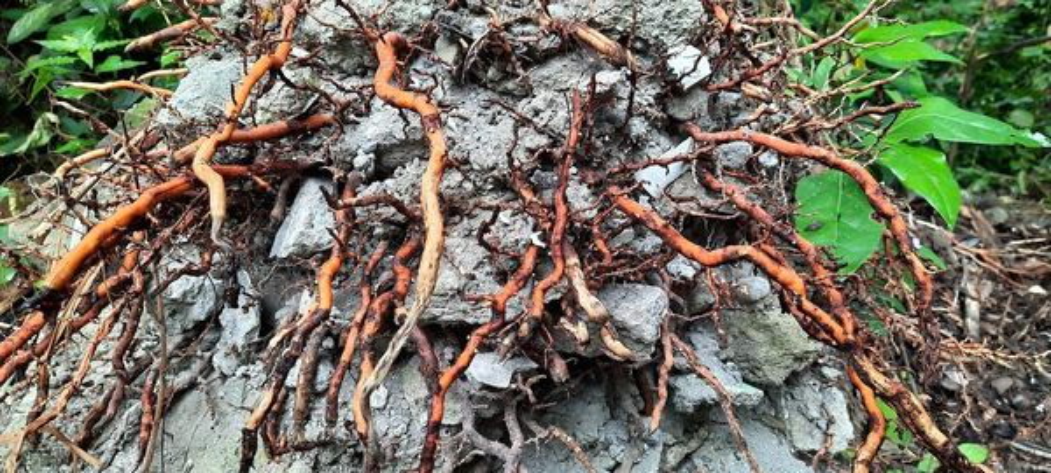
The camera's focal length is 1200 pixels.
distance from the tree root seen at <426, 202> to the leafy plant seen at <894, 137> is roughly 0.6 meters
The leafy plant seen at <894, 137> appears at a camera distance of 1.5 meters.
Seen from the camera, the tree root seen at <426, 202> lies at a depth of 1.2 meters.
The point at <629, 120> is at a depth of 1.4 meters.
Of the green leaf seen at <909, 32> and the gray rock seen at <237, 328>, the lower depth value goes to the gray rock.
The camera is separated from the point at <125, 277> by 1.4 meters.
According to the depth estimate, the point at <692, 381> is 1.4 meters from the camera.
